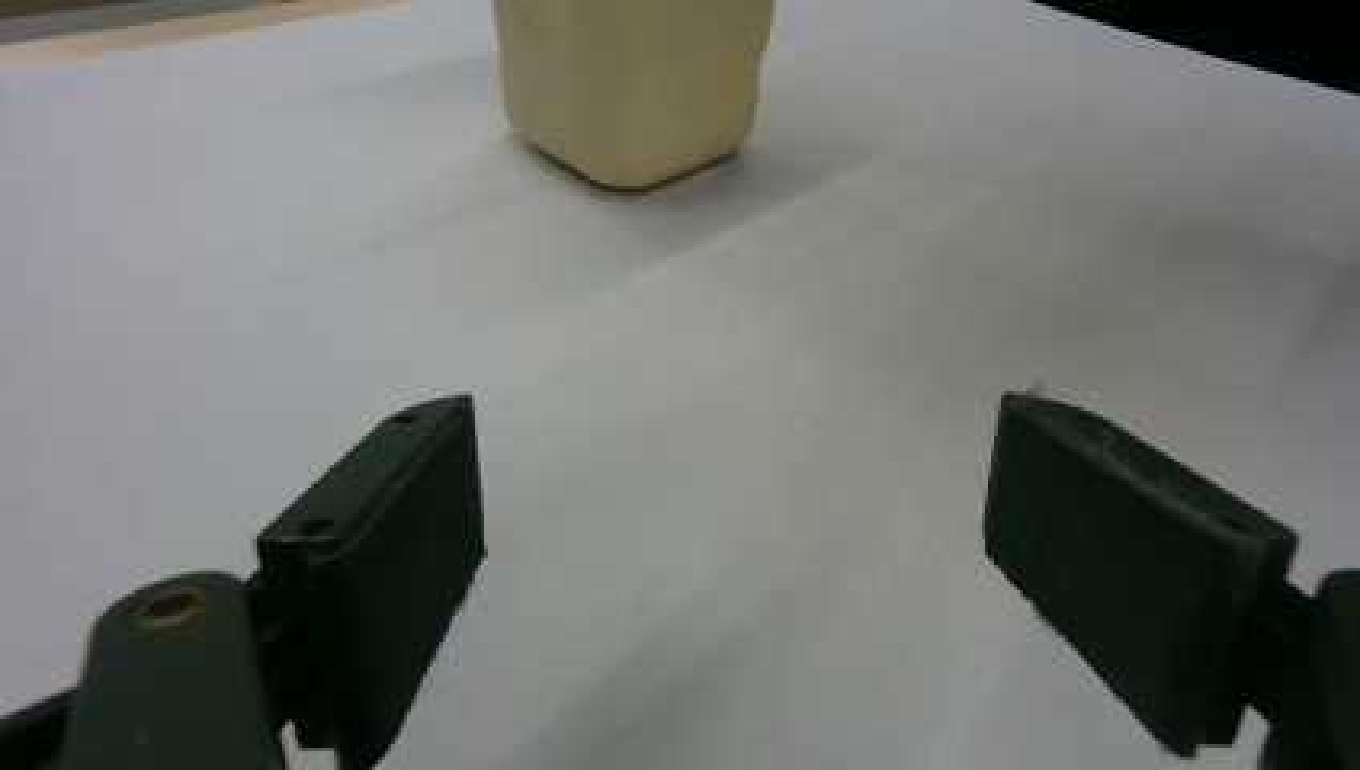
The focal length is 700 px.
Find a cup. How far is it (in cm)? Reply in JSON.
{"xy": [633, 88], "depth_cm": 23.0}
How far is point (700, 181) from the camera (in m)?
0.280
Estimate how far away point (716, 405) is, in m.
0.193
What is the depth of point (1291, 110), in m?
0.398
